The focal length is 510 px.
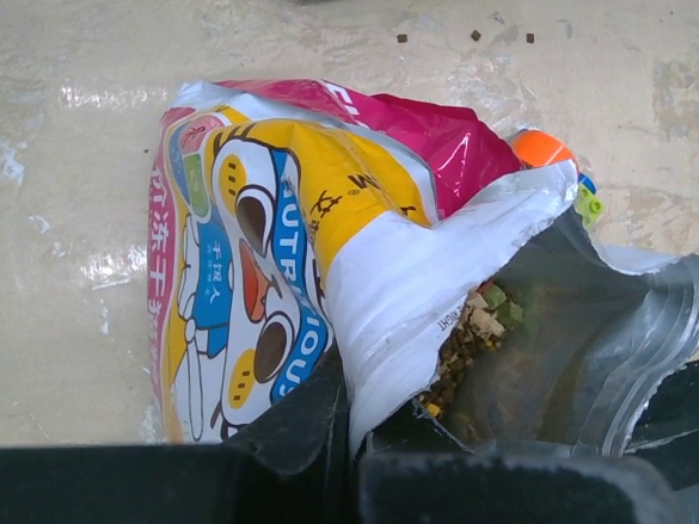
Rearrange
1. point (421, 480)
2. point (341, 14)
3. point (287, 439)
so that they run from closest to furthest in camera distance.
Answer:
point (421, 480), point (287, 439), point (341, 14)

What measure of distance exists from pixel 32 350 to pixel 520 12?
488 millimetres

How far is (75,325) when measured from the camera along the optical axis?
15.34 inches

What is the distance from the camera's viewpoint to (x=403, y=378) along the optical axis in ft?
0.29

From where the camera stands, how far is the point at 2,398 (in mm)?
381

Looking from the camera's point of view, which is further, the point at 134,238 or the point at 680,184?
the point at 680,184

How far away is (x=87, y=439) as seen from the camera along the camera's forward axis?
388 mm

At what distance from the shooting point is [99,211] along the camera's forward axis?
394mm

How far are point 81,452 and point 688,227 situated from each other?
569 mm

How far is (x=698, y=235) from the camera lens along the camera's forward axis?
0.48 m

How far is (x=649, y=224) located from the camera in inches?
18.57

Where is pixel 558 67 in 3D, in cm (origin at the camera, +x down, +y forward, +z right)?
(-18.1, 46.1, 19.5)

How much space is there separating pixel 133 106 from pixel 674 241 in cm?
49.6

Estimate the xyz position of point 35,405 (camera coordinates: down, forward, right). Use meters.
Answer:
(0.103, 0.384, -0.225)

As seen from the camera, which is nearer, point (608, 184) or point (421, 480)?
point (421, 480)

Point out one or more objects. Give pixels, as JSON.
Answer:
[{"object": "bag", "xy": [269, 232]}]

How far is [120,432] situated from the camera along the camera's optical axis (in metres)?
0.39

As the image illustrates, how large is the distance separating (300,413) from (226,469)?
5.6 cm
